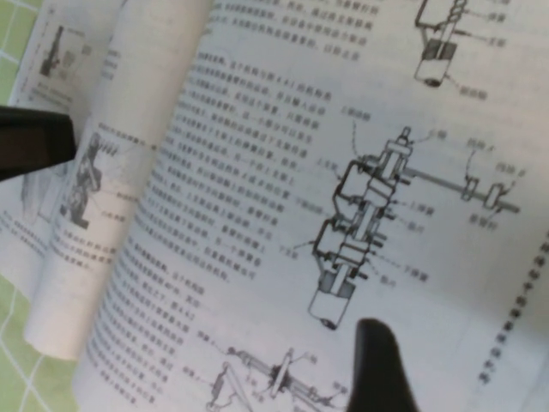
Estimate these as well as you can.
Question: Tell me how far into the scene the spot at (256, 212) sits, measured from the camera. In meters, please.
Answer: Looks like 0.177 meters.

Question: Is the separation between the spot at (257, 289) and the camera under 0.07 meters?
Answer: Nope.

